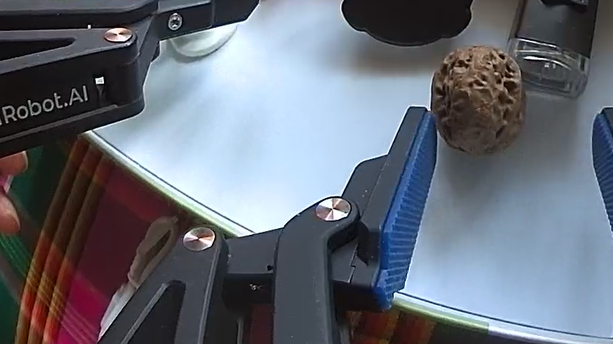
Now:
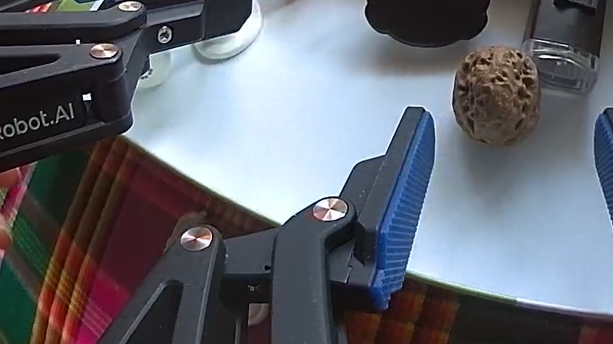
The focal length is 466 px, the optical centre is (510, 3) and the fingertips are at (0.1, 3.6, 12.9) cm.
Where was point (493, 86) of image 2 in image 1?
[471, 91]
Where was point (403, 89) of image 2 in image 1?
[380, 90]
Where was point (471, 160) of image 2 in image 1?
[451, 169]
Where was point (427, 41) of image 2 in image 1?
[406, 38]
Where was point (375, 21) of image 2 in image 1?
[352, 18]
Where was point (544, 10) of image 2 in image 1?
[532, 7]
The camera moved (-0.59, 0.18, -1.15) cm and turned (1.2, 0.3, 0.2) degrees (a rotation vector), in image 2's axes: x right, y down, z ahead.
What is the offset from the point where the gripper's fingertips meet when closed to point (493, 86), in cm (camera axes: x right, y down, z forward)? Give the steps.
In image 1: (471, 91)
Lens distortion: small
With the camera's turn undone = (471, 91) rotated by (-1.2, -0.3, -0.2) degrees = (469, 101)
Shift in x = 469 − 493 = -24 px
Pixels from centre = 469 − 510 = -41 px
Depth = (focal length × move right − pixels from centre × move ahead) / shift = (466 × (-0.59) − (-41) × (-1.15)) / (-24) = (-274.94 − 47.15) / (-24) = -322.09 / (-24) = 13.4 cm
Right of the camera = (x − centre x) × depth / focal length = (493 − 510) × 13.4 / 466 = -0.5 cm
Down from the camera = (y − centre y) × depth / focal length = (86 − 3) × 13.4 / 466 = 2.4 cm
From the fingertips = (right, down, depth) − fingertips = (-0.5, 2.4, 13.4) − (0.1, 3.6, 12.9) = (-0.6, -1.2, 0.5) cm
Between the fingers? maybe
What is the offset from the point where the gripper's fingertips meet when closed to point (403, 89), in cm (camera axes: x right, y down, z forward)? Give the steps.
In image 1: (380, 90)
Lens distortion: small
With the camera's turn undone = (380, 90) rotated by (-1.2, -0.3, -0.2) degrees = (377, 101)
Shift in x = 377 − 403 = -26 px
Pixels from centre = 377 − 510 = -133 px
Depth = (focal length × move right − pixels from centre × move ahead) / shift = (466 × (-0.59) − (-133) × (-1.15)) / (-26) = (-274.94 − 152.95) / (-26) = -427.89 / (-26) = 16.5 cm
Right of the camera = (x − centre x) × depth / focal length = (403 − 510) × 16.5 / 466 = -3.8 cm
Down from the camera = (y − centre y) × depth / focal length = (89 − 3) × 16.5 / 466 = 3.0 cm
From the fingertips = (right, down, depth) − fingertips = (-3.8, 3.0, 16.5) − (0.1, 3.6, 12.9) = (-3.9, -0.6, 3.6) cm
Between the fingers? no
